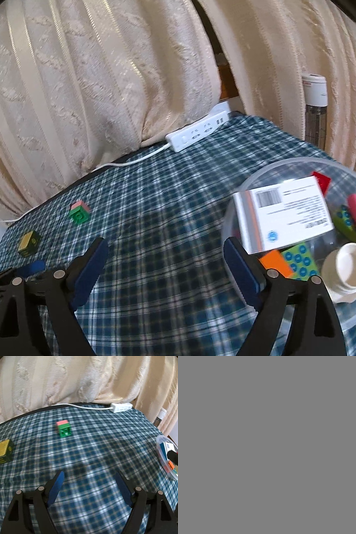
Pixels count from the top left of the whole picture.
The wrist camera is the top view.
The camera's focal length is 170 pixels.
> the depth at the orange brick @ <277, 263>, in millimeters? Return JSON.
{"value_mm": 113}
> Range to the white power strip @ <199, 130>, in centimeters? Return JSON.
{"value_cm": 42}
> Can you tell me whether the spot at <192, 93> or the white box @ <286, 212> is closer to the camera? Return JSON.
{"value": "white box @ <286, 212>"}
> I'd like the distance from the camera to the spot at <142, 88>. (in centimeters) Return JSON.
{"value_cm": 39}
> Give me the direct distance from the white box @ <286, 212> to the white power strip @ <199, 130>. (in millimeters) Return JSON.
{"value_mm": 324}
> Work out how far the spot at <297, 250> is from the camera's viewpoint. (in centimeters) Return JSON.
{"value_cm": 12}
